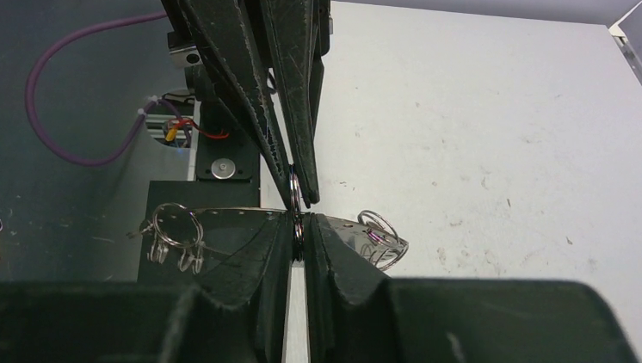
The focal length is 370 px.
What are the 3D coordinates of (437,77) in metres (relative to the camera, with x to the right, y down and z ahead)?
(0.191, -0.171, 0.619)

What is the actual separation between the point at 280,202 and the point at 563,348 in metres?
0.44

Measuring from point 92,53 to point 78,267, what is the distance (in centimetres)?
31.2

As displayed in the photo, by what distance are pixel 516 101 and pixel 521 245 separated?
25.8cm

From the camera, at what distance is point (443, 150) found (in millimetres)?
553

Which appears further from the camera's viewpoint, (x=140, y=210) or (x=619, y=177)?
(x=619, y=177)

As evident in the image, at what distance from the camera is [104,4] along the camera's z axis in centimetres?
55.9

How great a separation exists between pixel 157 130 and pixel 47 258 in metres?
0.19

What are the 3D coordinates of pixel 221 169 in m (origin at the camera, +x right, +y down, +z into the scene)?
(-0.125, -0.016, 0.464)

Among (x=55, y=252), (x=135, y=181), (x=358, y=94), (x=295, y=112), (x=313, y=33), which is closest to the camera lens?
(x=295, y=112)

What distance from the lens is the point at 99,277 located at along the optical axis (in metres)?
0.39

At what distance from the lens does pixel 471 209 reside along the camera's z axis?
0.52 metres

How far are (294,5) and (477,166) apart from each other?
1.610 ft

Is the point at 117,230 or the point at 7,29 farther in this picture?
the point at 7,29

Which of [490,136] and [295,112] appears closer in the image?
[295,112]

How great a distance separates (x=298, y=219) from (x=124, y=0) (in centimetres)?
60.9

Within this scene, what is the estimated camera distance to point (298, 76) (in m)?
0.13

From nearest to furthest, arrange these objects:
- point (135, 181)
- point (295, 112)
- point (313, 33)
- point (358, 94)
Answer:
point (295, 112)
point (313, 33)
point (135, 181)
point (358, 94)

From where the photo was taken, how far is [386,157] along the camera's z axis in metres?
0.53

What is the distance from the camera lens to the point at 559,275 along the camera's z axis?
501 mm

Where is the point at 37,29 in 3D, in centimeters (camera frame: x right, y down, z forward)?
(-41.4, -22.1, 51.6)

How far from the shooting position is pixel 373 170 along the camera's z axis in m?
0.52

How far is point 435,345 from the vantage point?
0.03 meters
